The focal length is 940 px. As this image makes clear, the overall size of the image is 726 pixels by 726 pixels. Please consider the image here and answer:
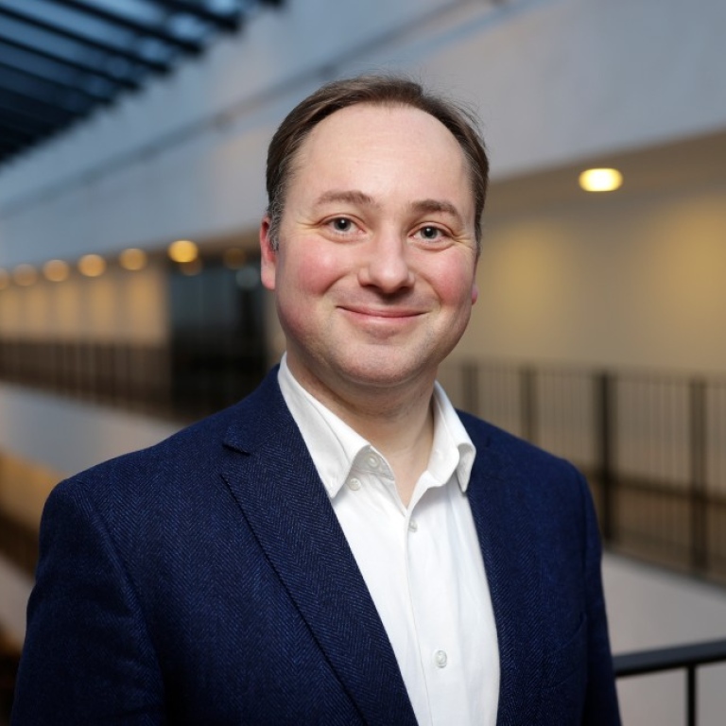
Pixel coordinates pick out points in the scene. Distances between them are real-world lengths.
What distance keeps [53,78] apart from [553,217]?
957 centimetres

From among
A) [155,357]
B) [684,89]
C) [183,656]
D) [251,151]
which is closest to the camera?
[183,656]

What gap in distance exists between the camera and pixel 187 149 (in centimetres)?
1372

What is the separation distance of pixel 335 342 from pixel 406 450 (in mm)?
274

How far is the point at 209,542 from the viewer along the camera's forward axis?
1473mm

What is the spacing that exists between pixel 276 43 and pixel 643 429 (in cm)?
621

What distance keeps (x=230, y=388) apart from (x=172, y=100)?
445cm

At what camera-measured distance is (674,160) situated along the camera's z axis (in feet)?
23.6

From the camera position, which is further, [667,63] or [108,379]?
[108,379]

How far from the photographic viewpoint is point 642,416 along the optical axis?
978 cm

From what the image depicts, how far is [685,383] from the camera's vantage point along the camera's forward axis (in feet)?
30.2

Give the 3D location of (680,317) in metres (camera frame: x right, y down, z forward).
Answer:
(3.18, -0.46, 9.38)

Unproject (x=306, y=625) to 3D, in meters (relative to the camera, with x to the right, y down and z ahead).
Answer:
(-0.09, 0.41, 1.45)

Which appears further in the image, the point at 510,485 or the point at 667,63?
the point at 667,63

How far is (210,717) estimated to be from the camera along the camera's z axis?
4.62 feet

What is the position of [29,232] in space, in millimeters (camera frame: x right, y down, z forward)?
(-7446, -2925, 20922)

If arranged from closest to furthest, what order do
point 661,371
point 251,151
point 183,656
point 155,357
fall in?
point 183,656 → point 661,371 → point 251,151 → point 155,357

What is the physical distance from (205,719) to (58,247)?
61.9 ft

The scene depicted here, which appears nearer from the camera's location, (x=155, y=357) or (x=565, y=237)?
(x=565, y=237)

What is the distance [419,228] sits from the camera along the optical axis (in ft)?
5.12

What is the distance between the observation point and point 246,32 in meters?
11.9

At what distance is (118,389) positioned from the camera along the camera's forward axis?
18609mm

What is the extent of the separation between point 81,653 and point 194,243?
13.4m
